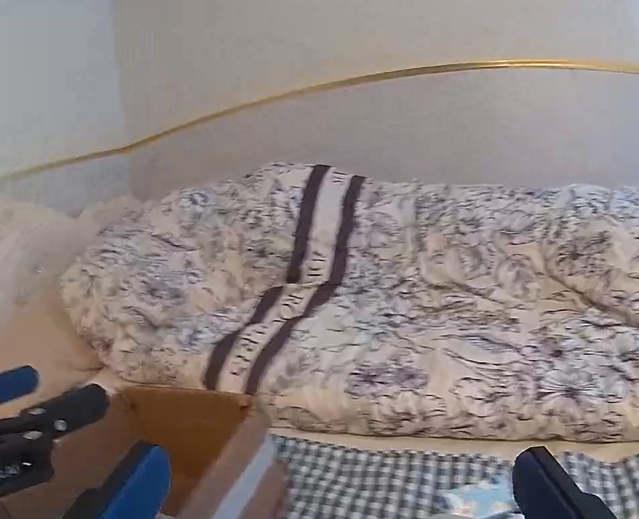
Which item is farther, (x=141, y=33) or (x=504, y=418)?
(x=141, y=33)

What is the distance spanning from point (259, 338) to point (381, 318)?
22.3 centimetres

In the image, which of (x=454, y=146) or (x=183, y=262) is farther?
(x=454, y=146)

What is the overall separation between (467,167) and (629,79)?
1.959 feet

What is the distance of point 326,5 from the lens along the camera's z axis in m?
1.191

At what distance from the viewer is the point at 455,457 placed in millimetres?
442

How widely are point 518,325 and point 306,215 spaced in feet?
1.702

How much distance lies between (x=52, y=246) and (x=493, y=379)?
1428mm

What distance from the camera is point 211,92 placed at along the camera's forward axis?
145.9 cm

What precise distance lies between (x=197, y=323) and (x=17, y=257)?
872 mm

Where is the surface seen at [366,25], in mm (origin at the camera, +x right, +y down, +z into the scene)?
(135, -752, 1161)

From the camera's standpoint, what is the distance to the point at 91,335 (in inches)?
33.96

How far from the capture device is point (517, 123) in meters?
1.057

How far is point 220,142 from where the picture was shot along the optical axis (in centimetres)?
149.5

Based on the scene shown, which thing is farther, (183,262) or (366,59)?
(366,59)

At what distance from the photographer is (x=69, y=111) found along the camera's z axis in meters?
1.446

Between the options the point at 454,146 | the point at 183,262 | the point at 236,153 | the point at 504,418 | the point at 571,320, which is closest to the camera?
the point at 504,418

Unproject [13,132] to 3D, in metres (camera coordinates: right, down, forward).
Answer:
(-1.169, -0.543, 1.216)

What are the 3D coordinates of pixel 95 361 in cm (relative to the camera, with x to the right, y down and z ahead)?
(-55.9, 23.0, 89.4)

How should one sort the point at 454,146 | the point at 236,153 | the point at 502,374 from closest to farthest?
the point at 502,374
the point at 454,146
the point at 236,153

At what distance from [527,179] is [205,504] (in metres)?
1.151

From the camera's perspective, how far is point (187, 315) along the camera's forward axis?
87.3cm

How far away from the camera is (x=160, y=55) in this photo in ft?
4.967
